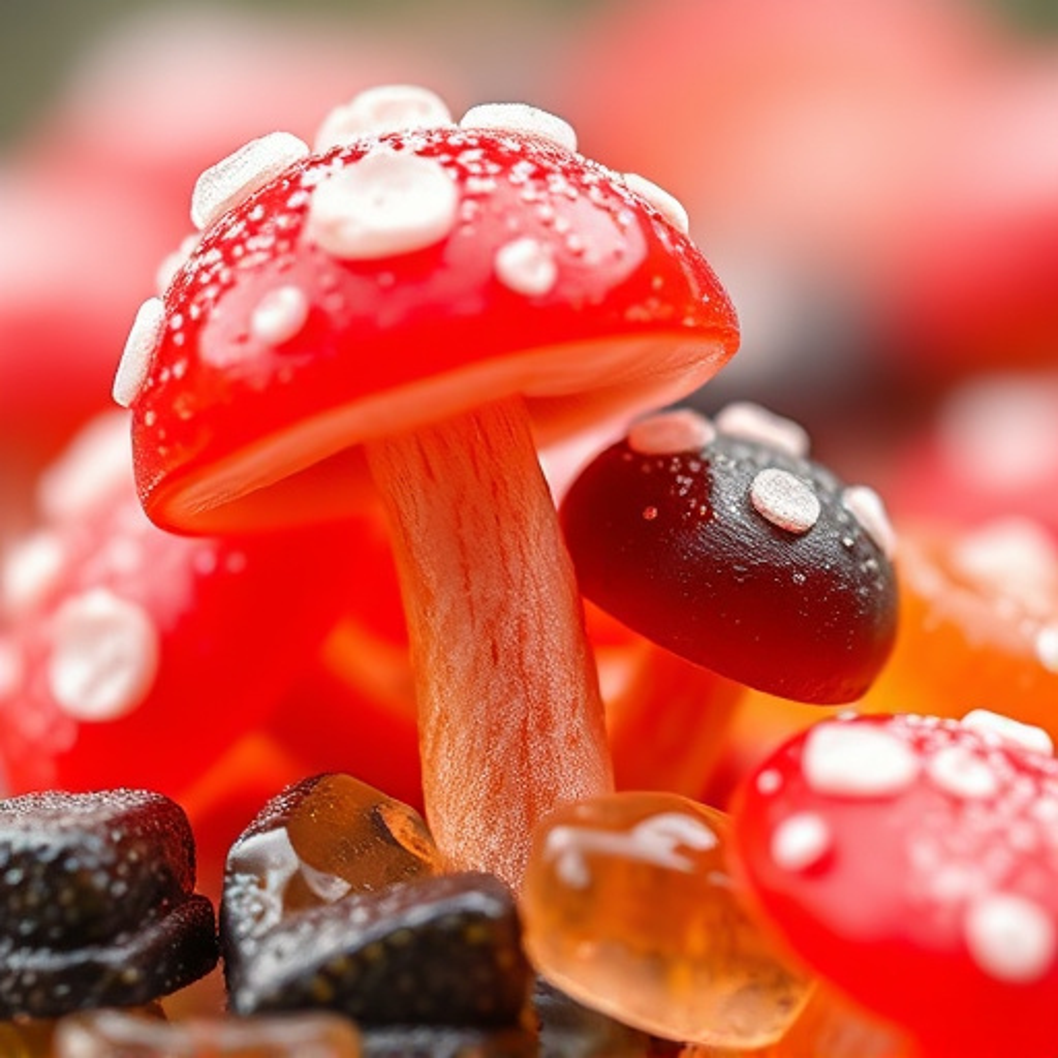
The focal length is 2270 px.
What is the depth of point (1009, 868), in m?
0.08
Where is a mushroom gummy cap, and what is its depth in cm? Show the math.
Position in the image: (410, 317)
Edges: (129, 399), (678, 234)
Size in the image = √((678 − 129)² + (399 − 234)²) = 573 px
Physical size ≈ 2.1 cm
Distance = focal length × physical size ÷ size in the image = 2270 × 2.1 ÷ 573 = 8.3 cm
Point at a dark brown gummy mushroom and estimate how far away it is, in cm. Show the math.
Position in the image: (736, 552)
Edges: (592, 465), (889, 643)
Size in the image = √((889 − 592)² + (643 − 465)²) = 346 px
Physical size ≈ 1.5 cm
Distance = focal length × physical size ÷ size in the image = 2270 × 1.5 ÷ 346 = 9.8 cm
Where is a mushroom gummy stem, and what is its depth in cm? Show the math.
Position in the image: (490, 635)
Edges: (461, 416), (519, 887)
Size in the image = √((519 − 461)² + (887 − 416)²) = 475 px
Physical size ≈ 2.0 cm
Distance = focal length × physical size ÷ size in the image = 2270 × 2.0 ÷ 475 = 9.6 cm
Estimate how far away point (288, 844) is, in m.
0.09
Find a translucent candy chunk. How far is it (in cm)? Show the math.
Position in the image: (654, 922)
Edges: (546, 823), (775, 1038)
Size in the image = √((775 − 546)² + (1038 − 823)²) = 314 px
Physical size ≈ 1.1 cm
Distance = focal length × physical size ÷ size in the image = 2270 × 1.1 ÷ 314 = 8.0 cm
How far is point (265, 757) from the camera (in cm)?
11.6
